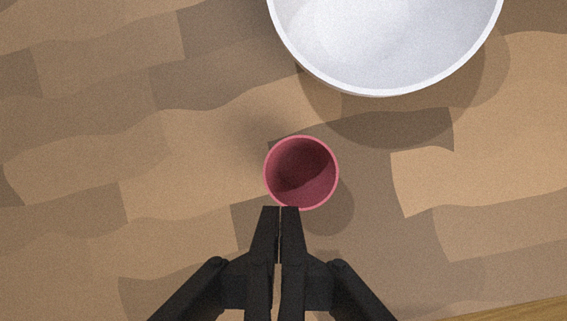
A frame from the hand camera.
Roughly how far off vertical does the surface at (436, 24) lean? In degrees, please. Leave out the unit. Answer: 42
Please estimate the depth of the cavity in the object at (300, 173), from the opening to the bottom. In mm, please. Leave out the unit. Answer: 61
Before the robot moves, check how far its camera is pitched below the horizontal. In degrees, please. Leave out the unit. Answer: 87
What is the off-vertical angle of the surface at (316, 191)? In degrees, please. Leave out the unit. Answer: 7
